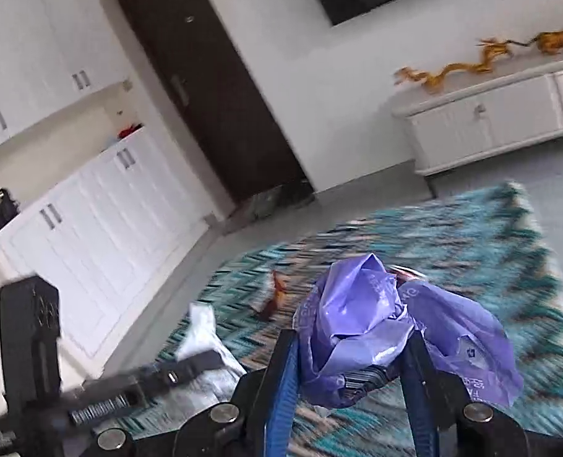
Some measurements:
the spot at pixel (x=46, y=310) depth from viewpoint (m) = 0.24
the spot at pixel (x=479, y=142) depth (from camera) (m) = 1.29
estimated depth of the spot at pixel (x=246, y=135) (m) = 2.63
further back: the spot at pixel (x=179, y=140) or the spot at pixel (x=33, y=209) = spot at pixel (x=179, y=140)
the spot at pixel (x=414, y=64) depth value (m) = 1.46
line length the spot at pixel (x=33, y=209) to the spot at pixel (x=479, y=142) (m) = 2.17
camera range to the spot at pixel (x=455, y=253) (m) = 0.40
